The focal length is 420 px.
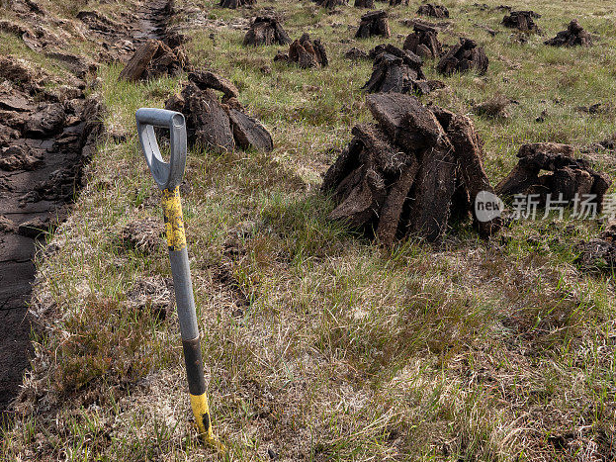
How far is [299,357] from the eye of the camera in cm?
333

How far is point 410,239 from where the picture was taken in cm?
473

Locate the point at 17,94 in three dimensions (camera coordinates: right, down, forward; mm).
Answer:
(-6108, -2871, 8571)

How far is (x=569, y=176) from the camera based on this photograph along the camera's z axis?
5.42 meters

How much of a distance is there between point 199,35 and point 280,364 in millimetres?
14910

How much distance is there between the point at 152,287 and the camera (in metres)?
3.82

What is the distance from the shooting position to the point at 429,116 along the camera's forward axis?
4797 millimetres

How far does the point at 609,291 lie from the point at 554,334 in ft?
3.53

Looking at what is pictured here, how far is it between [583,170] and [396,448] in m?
4.54

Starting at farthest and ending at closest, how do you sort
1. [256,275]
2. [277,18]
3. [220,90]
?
[277,18] → [220,90] → [256,275]

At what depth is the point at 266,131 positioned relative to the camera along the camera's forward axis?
713 centimetres

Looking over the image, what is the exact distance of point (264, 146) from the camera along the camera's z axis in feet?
22.9

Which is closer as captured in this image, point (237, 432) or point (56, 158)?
point (237, 432)

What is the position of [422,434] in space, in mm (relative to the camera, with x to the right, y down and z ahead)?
(738, 1308, 2830)

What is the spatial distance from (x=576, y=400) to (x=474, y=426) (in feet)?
3.08

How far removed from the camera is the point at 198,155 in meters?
6.49

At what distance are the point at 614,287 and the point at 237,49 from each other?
483 inches

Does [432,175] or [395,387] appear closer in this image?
[395,387]

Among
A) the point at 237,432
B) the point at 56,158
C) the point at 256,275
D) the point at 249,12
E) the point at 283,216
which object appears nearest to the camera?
the point at 237,432

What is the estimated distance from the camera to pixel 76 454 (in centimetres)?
257

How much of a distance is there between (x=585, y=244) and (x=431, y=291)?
7.19ft

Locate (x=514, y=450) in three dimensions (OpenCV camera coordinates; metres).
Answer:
(1.31, 1.39, 2.81)

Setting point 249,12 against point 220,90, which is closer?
point 220,90
